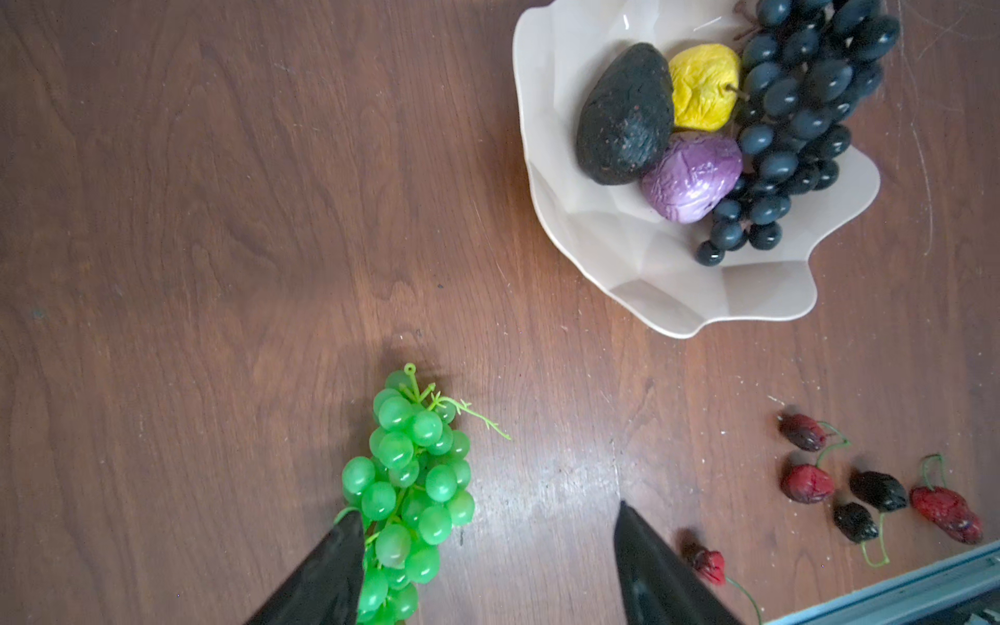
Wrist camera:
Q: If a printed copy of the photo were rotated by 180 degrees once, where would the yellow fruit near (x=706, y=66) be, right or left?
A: left
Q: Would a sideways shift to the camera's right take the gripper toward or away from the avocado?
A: toward
